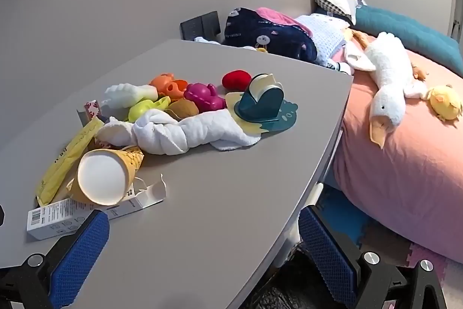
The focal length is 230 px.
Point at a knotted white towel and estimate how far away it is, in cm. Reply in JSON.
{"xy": [156, 132], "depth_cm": 25.0}
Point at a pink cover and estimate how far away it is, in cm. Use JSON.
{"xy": [398, 187], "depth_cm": 62.2}
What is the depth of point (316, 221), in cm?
9.0
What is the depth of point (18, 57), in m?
0.32
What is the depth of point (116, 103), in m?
0.34
